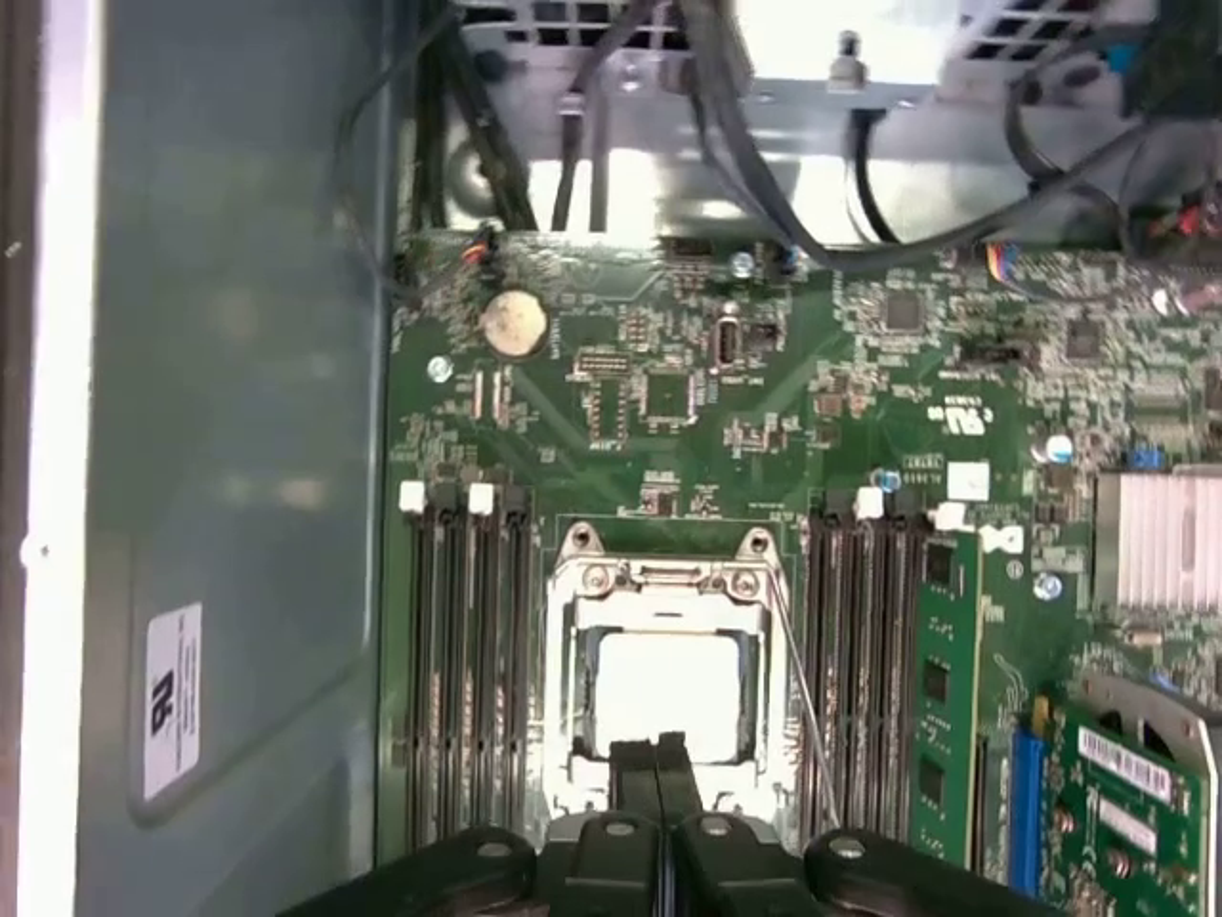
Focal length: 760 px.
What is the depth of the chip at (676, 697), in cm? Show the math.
Actual size ≈ 4.4 cm
Endpoints: (597, 694), (740, 700)
Size in the image = √((740 - 597)² + (700 - 694)²) = 143 px
Distance from the camera = focal length × actual size / size in the image = 760 × 4.4 / 143 = 23.4 cm
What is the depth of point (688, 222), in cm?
25.3
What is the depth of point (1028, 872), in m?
0.23
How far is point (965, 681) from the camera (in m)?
0.21
